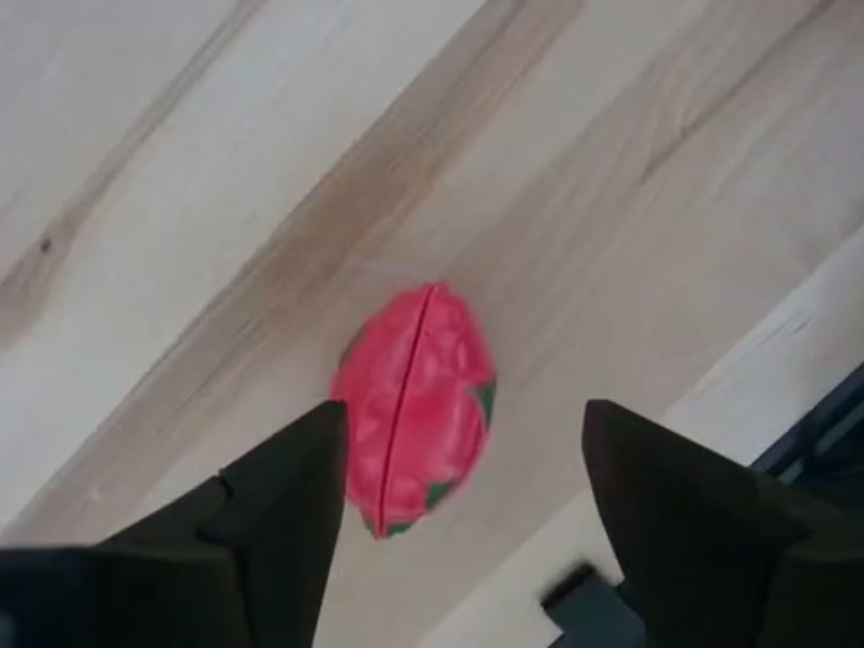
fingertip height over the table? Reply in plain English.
The drop is 8.1 cm.
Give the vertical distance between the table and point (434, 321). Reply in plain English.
It's 3.5 cm up.
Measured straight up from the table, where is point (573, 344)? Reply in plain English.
Its height is 0.0 cm.
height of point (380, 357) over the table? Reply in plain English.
Its height is 3.6 cm.
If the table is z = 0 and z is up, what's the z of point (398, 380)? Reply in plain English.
It's 4.1 cm up.
